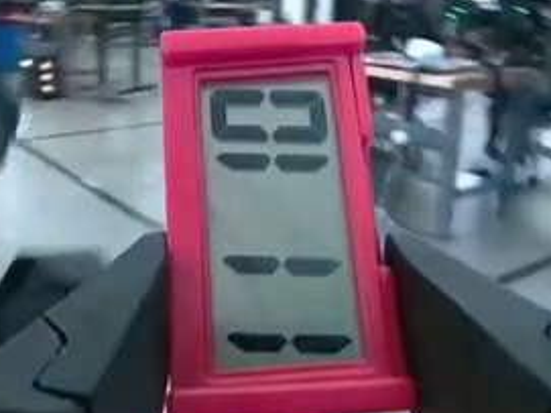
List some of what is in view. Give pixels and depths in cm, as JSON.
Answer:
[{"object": "red block", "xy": [277, 228], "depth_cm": 10.2}]

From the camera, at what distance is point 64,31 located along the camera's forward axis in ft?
17.98

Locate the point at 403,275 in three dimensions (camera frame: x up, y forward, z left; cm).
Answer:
(-1.0, 9.7, -1.8)

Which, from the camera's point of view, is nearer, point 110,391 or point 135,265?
point 110,391

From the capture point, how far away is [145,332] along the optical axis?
0.265ft

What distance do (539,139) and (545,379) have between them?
4.45 m

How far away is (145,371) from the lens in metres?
0.08

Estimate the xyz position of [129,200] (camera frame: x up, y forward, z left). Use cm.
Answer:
(3.8, 368.0, 83.1)

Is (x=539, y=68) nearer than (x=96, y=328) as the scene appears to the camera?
No

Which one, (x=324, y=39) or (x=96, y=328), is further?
(x=324, y=39)

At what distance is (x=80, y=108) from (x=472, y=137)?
11.421 ft

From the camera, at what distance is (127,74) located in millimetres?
5546

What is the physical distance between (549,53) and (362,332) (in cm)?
414.6

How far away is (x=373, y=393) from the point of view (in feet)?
0.31

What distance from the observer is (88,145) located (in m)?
4.69

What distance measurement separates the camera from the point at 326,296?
99mm

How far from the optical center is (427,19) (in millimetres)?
3675

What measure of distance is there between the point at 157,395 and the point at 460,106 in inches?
133.75
